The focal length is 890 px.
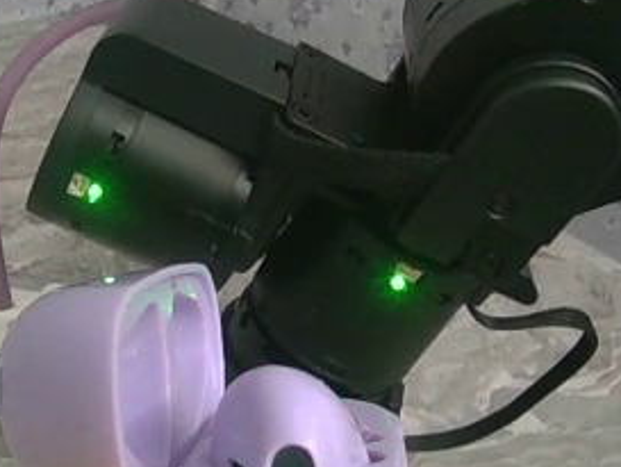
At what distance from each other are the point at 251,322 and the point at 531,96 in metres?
0.105

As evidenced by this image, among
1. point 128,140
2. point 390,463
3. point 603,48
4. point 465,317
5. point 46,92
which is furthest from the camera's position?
point 46,92

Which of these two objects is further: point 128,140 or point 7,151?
point 7,151

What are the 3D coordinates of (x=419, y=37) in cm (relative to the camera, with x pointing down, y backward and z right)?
(-4.5, -20.7, 2.5)

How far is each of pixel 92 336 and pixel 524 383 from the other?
0.487 meters

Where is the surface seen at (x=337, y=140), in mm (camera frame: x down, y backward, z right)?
(-22, -212, 6)

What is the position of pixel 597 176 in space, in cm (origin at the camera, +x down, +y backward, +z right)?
(-1.2, -19.9, 6.2)

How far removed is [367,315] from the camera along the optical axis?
23.4cm

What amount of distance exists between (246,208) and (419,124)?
1.85 inches

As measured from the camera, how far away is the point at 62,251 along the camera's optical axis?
1.673 ft

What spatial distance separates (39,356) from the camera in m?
0.075

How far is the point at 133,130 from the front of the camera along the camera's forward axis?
0.711 ft

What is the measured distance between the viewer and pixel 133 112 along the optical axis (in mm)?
217

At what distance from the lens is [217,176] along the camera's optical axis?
0.219 meters

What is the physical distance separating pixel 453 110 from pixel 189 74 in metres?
0.062

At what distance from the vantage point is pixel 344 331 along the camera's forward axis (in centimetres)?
23.9

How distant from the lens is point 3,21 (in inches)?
29.70

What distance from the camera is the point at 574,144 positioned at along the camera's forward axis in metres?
0.194

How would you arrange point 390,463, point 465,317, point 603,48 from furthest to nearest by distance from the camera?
point 465,317, point 603,48, point 390,463

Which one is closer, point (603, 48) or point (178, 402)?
point (178, 402)

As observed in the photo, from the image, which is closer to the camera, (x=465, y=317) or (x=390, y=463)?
(x=390, y=463)

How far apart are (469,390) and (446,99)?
0.341 m

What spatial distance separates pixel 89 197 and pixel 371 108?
0.075 metres
